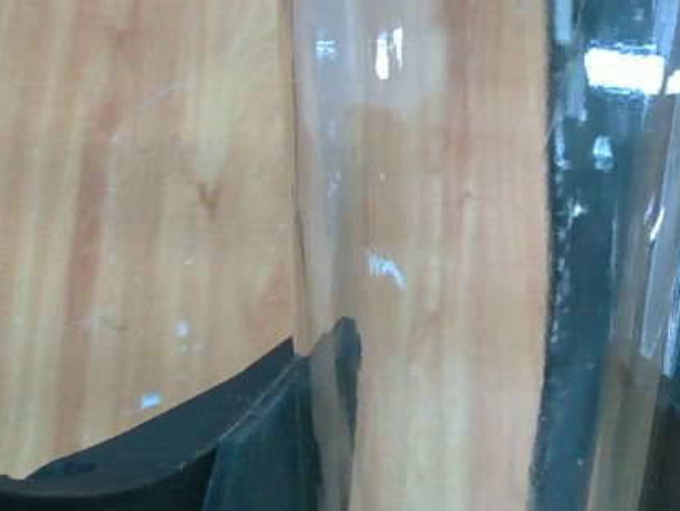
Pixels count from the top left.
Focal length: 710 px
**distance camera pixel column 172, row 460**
Approx. 83 millimetres.

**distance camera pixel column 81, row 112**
Approx. 441 millimetres.

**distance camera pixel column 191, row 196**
Approx. 432 millimetres.

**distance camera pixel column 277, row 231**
Approx. 429 millimetres.

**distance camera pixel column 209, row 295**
Approx. 422 millimetres.

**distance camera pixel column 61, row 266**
Approx. 424 millimetres.

